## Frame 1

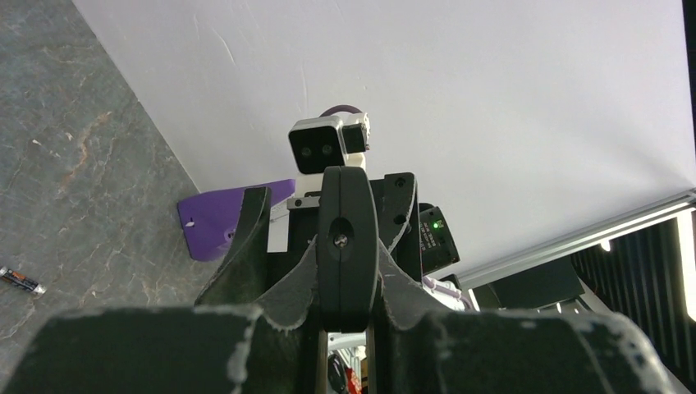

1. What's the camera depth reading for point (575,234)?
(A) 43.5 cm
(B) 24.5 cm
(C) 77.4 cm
C
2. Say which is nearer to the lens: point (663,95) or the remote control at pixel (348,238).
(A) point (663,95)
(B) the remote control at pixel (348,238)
B
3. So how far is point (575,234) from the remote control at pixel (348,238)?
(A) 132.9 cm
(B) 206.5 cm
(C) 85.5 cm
C
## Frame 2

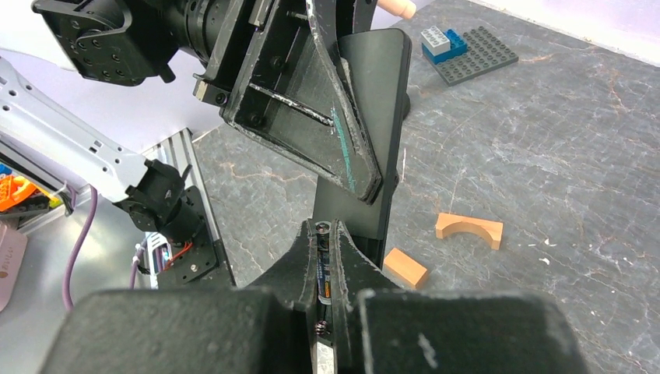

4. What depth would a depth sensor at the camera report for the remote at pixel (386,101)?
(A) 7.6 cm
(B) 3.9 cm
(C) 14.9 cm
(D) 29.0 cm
C
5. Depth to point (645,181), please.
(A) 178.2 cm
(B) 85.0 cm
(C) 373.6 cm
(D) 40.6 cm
D
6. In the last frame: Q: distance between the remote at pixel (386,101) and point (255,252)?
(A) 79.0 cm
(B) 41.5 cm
B
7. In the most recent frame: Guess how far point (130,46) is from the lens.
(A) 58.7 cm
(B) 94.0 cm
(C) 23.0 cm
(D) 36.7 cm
C
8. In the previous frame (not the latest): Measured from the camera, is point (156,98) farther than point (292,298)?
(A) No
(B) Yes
B
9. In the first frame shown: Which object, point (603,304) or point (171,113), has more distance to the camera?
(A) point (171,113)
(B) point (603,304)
B
